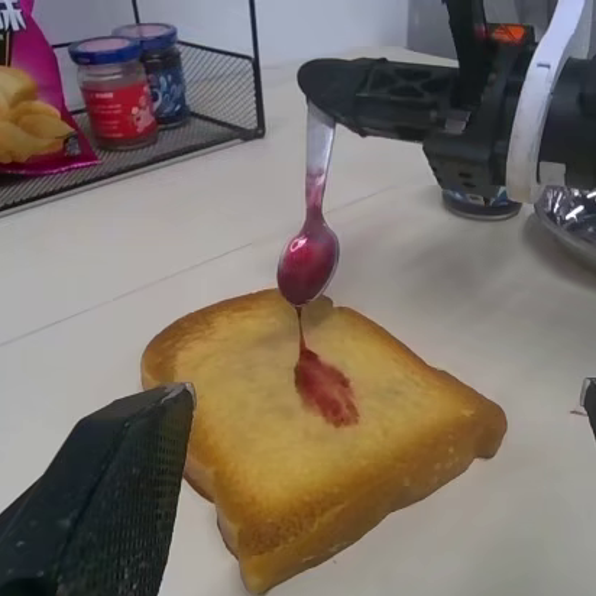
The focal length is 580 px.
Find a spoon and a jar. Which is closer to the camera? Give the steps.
Spoon: pixel (307, 264), depth ≈ 25.0 cm
Jar: pixel (110, 73), depth ≈ 47.3 cm
Depths: 25.0 < 47.3
Closer: spoon
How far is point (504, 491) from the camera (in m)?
0.217
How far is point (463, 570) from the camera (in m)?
0.190
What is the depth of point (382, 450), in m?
0.198
